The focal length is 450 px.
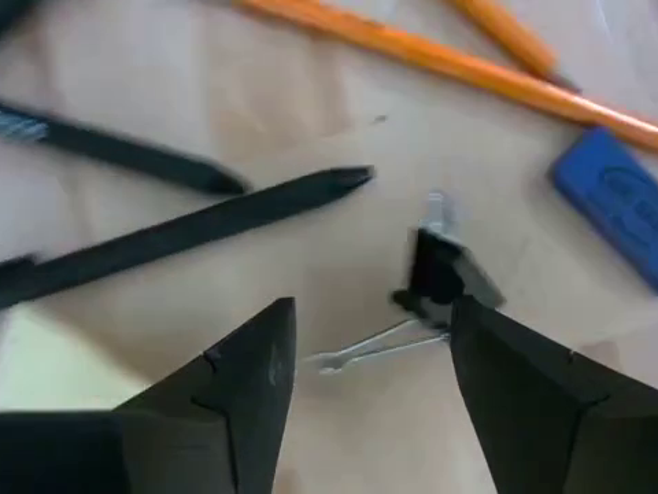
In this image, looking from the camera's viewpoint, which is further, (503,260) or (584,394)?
(503,260)

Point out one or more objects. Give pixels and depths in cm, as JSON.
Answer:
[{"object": "tiny dark clip", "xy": [439, 279], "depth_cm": 12.9}, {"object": "blue eraser", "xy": [629, 207], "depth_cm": 12.8}]

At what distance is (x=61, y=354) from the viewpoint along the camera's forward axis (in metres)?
0.141

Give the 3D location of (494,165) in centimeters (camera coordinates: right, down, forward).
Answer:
(5.3, -2.6, 14.1)

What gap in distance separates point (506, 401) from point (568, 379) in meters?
0.016

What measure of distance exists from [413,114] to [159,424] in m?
0.125

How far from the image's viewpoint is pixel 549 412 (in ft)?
0.215

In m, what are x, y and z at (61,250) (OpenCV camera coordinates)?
(-0.087, 0.001, 0.147)

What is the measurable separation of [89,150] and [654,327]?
0.183 meters

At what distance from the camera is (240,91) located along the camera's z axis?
14.8 centimetres

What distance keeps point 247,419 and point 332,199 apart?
0.252 feet

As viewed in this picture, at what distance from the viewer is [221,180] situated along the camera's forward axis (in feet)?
0.441

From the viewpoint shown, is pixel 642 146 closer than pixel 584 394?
No

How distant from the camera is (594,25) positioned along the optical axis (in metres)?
0.142

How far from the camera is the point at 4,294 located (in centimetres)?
13.6

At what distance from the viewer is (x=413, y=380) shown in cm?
13.8

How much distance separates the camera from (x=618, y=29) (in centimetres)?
14.2
